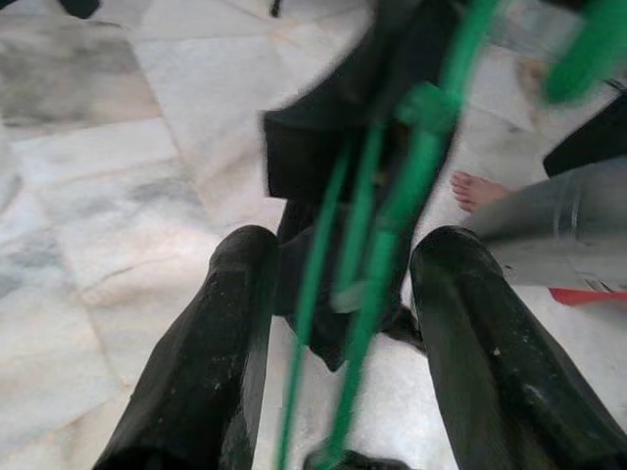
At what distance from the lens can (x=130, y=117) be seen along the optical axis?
0.852 metres

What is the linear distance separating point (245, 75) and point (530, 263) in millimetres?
800

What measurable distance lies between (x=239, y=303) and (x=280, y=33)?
1.053 meters

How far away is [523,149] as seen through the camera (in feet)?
3.251

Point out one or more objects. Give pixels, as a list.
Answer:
- green hanger (368, 293)

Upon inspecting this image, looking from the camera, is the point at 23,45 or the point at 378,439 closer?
the point at 378,439

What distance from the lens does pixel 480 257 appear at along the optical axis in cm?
8.5

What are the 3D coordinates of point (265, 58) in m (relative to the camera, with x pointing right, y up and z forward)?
(-0.121, 0.434, 0.943)

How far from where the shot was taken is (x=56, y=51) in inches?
34.79

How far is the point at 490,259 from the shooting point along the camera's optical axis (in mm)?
85

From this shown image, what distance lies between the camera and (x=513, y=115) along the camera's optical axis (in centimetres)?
102.8

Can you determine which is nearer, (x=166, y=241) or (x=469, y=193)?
(x=166, y=241)

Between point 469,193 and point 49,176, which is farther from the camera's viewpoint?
point 469,193

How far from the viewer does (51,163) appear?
79.9cm

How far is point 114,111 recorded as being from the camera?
0.852 metres

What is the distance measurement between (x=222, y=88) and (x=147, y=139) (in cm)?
20.8

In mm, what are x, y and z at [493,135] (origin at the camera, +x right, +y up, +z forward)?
(445, 258, 987)

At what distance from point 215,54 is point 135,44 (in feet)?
0.605
